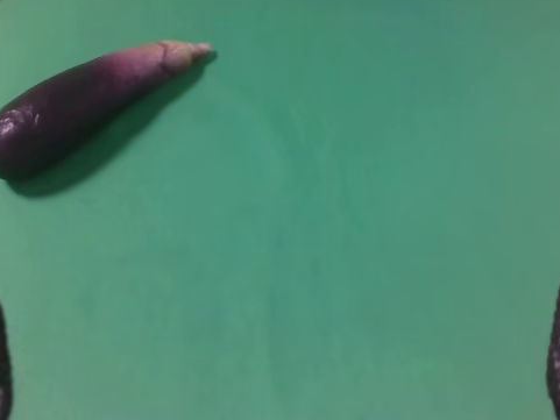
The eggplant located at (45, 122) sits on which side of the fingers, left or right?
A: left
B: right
A: left
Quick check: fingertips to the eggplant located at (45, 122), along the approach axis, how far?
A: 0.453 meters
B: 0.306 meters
B: 0.306 meters
